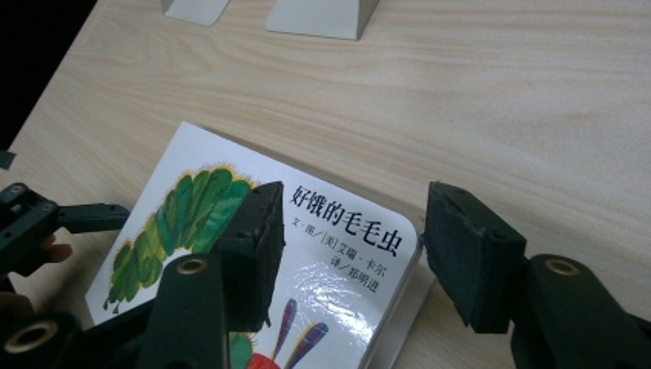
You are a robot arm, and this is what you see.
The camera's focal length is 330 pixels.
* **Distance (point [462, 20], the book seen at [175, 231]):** 18.8 cm
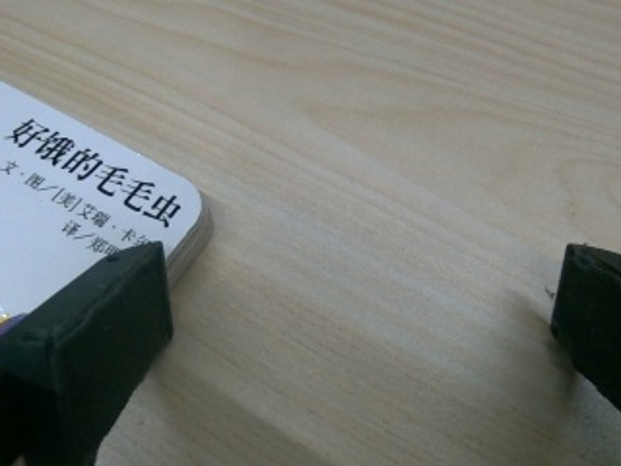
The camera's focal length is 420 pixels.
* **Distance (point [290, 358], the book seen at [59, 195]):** 6.7 cm
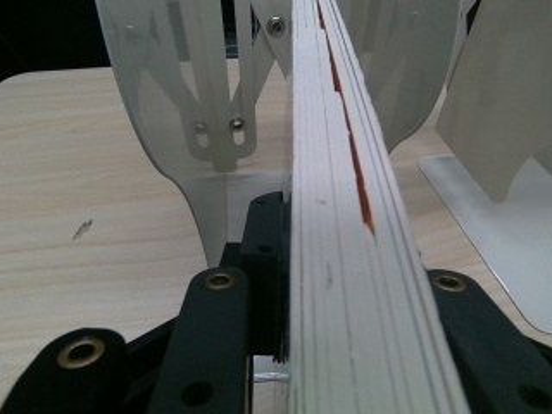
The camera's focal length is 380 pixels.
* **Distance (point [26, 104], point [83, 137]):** 8.2 cm
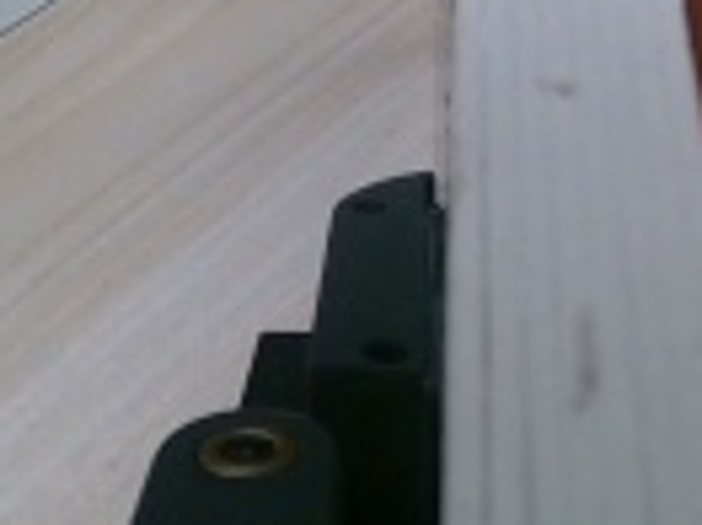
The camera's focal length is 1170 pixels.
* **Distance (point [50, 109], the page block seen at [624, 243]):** 17.4 cm
